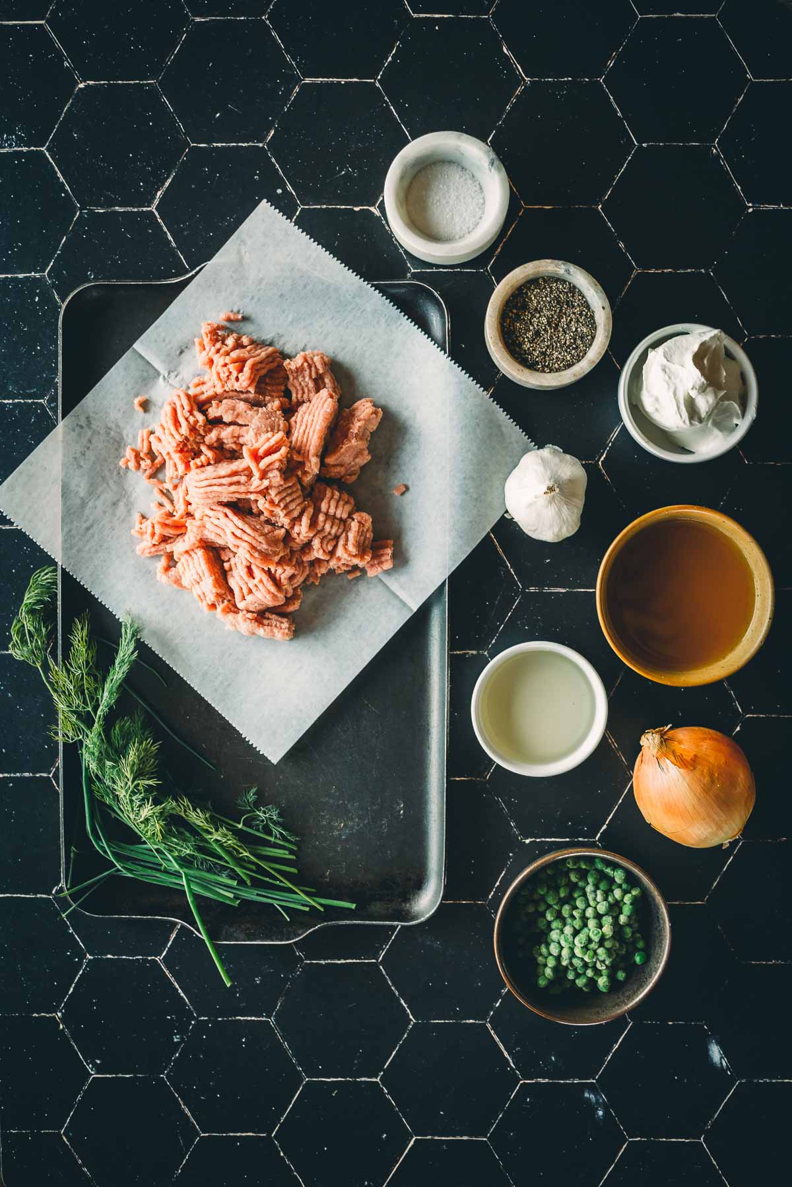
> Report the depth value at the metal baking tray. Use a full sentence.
From the lens, the metal baking tray is about 24.5 inches away.
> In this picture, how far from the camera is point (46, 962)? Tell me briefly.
The scene depth at point (46, 962) is 25.6 inches.
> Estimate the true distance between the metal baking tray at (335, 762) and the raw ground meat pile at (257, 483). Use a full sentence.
Measured in 3D, the distance from the metal baking tray at (335, 762) to the raw ground meat pile at (257, 483) is 7.4 inches.
